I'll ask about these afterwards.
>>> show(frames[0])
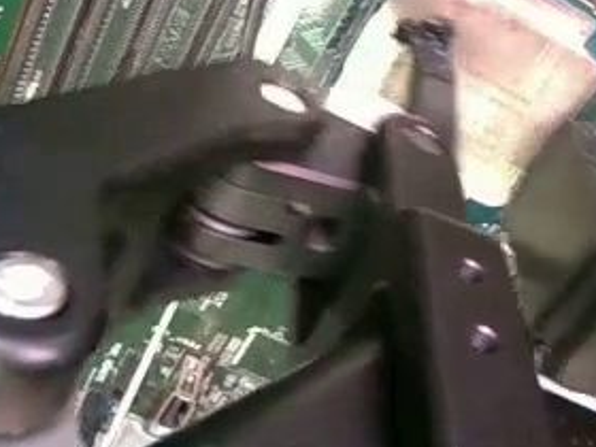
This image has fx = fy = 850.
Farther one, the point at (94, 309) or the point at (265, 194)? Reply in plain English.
Looking at the point at (94, 309) and the point at (265, 194), the one further back is the point at (265, 194).
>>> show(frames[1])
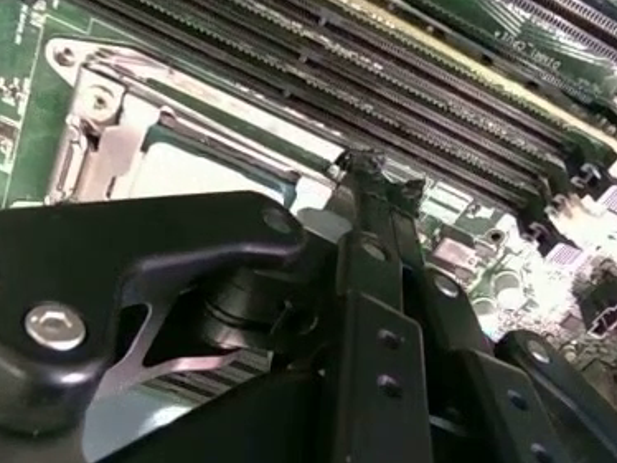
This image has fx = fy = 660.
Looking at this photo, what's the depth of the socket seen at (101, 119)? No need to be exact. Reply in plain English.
From the lens, the socket seen at (101, 119) is about 172 millimeters away.
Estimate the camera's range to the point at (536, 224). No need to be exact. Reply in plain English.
In this image, the depth of the point at (536, 224) is roughly 167 millimeters.
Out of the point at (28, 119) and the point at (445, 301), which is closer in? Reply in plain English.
Looking at the point at (28, 119) and the point at (445, 301), what sits nearer the lens is the point at (445, 301).
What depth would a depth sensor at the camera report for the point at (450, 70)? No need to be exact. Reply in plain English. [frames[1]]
The range from the camera to the point at (450, 70) is 156 millimeters.
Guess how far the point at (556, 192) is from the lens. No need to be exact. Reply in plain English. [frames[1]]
The distance from the camera to the point at (556, 192) is 162 millimeters.
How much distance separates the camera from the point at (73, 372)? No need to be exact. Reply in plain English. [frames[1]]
The point at (73, 372) appears at a camera distance of 68 millimeters.
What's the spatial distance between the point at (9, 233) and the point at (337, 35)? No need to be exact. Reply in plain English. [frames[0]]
The distance separating the point at (9, 233) and the point at (337, 35) is roughly 98 millimeters.
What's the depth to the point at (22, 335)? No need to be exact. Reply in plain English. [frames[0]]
Along the camera's viewing axis, the point at (22, 335) is 65 millimeters out.
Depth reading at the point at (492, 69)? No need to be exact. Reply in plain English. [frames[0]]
The point at (492, 69) appears at a camera distance of 151 millimeters.
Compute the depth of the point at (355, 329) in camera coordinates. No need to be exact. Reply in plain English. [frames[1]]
From where the picture was taken, the point at (355, 329) is about 89 millimeters away.
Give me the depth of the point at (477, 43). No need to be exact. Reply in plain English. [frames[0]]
From where the picture was taken, the point at (477, 43) is about 149 millimeters away.
